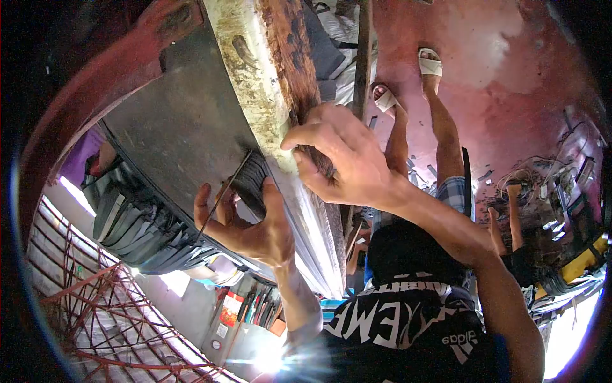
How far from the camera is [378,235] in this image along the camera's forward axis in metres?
0.526

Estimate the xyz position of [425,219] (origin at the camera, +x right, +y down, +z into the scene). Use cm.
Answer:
(14.5, 3.6, 23.1)

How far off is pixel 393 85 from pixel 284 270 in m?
0.910

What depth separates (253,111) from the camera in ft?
0.524

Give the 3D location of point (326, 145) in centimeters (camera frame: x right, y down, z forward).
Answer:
(0.8, -3.8, 15.6)

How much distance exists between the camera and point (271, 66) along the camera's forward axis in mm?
126

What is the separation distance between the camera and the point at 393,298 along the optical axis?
259mm

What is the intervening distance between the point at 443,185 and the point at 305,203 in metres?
0.417

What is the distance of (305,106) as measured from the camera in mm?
199

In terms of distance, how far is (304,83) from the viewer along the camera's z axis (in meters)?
0.186

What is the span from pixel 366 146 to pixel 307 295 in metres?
0.257

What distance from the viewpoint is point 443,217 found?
225 millimetres

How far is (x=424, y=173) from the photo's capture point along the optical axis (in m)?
1.195

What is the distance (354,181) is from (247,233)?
0.125 meters

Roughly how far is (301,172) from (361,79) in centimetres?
39.1

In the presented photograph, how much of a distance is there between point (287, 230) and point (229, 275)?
1367 millimetres

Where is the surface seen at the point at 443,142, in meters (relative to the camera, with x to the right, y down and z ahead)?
(0.420, -0.163, 0.537)

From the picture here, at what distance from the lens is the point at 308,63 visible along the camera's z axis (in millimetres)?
182
